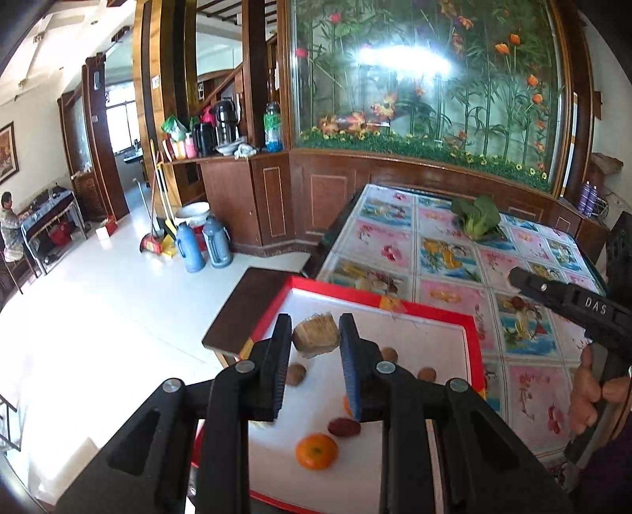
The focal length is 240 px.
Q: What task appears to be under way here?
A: A gripper is being used to pick up or place a pale brown chunk over a tray.
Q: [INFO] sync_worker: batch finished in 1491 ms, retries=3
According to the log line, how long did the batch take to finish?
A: 1491 ms
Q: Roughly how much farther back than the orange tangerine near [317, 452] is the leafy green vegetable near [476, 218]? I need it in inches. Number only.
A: 11.2
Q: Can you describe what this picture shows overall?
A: A black gripper works over a tray of small food items beside a table with a patterned cover, in a room with wooden panelling and a large floral glass display.
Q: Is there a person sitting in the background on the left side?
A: Yes, there is.
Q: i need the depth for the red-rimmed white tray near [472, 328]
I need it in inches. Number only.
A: 9.9
